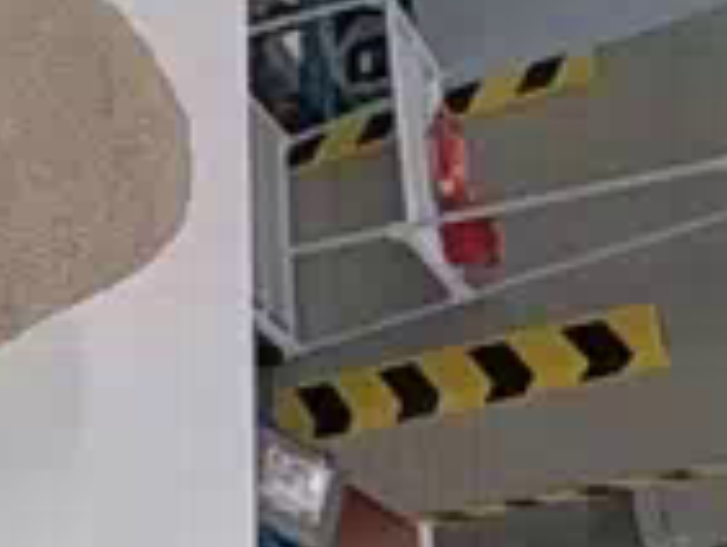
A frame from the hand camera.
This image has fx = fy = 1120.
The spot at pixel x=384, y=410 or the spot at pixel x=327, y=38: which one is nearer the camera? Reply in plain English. Between the spot at pixel x=384, y=410 and the spot at pixel x=327, y=38, the lens is nearest to the spot at pixel x=384, y=410.
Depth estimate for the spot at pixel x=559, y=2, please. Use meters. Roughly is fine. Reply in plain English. The camera is separated from the spot at pixel x=559, y=2 by 2.5 meters.
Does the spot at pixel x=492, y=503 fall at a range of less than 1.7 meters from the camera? Nope
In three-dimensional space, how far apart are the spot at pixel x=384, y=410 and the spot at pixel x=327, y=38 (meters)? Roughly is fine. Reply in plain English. The vector from the spot at pixel x=384, y=410 to the spot at pixel x=327, y=38 has a length of 1.0 meters.
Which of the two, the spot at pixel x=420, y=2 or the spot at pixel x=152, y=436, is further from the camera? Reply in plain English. Comparing the spot at pixel x=152, y=436 and the spot at pixel x=420, y=2, the more distant object is the spot at pixel x=420, y=2.
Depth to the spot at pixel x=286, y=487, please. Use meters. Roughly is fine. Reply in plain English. Looking through the camera, the spot at pixel x=286, y=487 is about 2.1 meters away.
